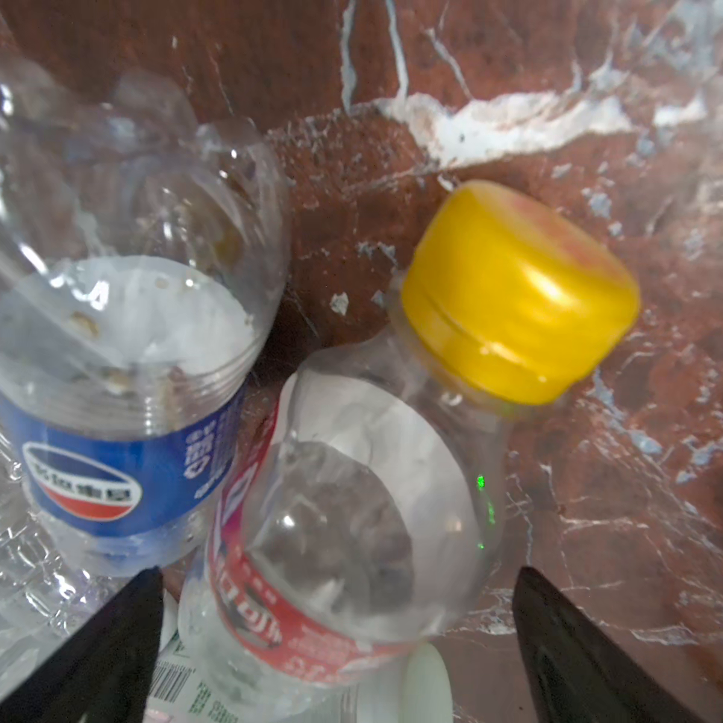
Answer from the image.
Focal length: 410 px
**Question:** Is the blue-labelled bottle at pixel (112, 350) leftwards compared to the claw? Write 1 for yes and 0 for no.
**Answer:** 1

